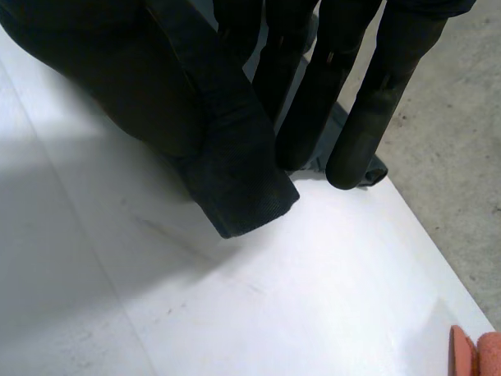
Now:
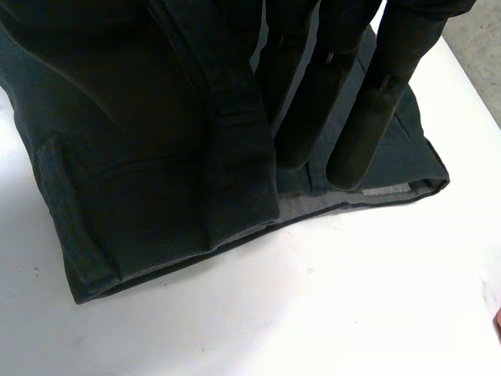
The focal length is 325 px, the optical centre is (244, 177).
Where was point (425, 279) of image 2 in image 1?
out of view
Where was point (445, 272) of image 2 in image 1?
out of view
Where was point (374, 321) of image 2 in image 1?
out of view
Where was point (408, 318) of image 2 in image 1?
out of view
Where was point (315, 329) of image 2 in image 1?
out of view
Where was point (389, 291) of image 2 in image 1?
out of view
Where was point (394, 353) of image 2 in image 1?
out of view
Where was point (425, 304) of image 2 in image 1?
out of view
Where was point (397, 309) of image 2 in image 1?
out of view
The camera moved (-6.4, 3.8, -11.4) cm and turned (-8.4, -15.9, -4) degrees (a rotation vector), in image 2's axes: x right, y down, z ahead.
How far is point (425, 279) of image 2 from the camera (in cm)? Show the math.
In image 1: out of view, so can't triangulate
Depth ≈ 26.5 cm
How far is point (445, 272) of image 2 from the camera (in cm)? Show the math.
In image 1: out of view, so can't triangulate
Depth ≈ 28.6 cm
